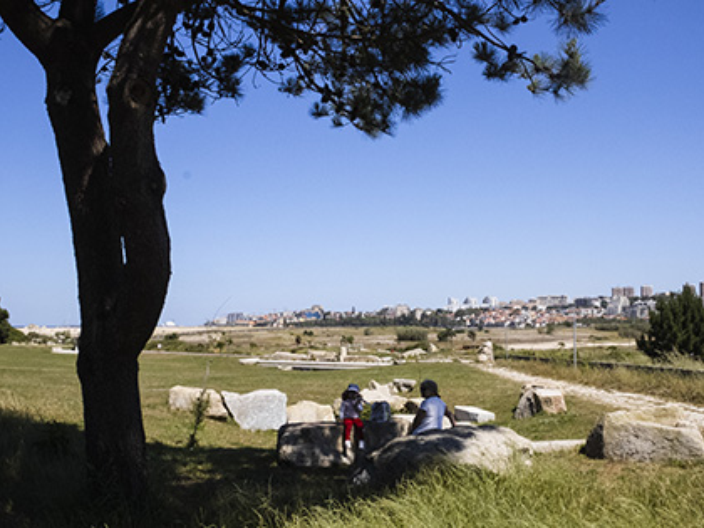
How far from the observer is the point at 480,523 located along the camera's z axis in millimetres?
3982

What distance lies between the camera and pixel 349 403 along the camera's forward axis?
9.56m

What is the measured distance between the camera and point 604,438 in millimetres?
8831

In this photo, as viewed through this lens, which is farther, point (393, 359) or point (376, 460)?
point (393, 359)

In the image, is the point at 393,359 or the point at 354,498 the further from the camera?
the point at 393,359

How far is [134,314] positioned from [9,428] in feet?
12.7

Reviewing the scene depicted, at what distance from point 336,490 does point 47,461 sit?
2.78 metres

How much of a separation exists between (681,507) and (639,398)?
13.3m

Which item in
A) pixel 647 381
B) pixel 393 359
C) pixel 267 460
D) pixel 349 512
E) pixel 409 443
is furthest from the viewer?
pixel 393 359

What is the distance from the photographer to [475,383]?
72.4 feet

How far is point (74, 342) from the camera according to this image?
45.6 meters

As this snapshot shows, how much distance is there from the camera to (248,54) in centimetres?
791

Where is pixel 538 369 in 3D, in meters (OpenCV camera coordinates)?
(7.37, 4.16, 26.11)

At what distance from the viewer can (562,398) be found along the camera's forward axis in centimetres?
1414

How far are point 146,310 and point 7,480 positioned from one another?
7.61 feet

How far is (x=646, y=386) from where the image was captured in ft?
58.1

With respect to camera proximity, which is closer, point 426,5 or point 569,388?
point 426,5

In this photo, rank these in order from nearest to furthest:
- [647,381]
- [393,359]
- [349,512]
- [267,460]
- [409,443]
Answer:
[349,512], [409,443], [267,460], [647,381], [393,359]

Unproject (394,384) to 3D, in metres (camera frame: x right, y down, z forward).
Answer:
(1.43, 4.01, 22.21)

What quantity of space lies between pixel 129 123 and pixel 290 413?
31.2 feet

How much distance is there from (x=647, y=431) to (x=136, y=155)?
23.3 feet

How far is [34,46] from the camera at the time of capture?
5.63 m

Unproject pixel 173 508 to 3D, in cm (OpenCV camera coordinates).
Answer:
(-148, 204, 564)
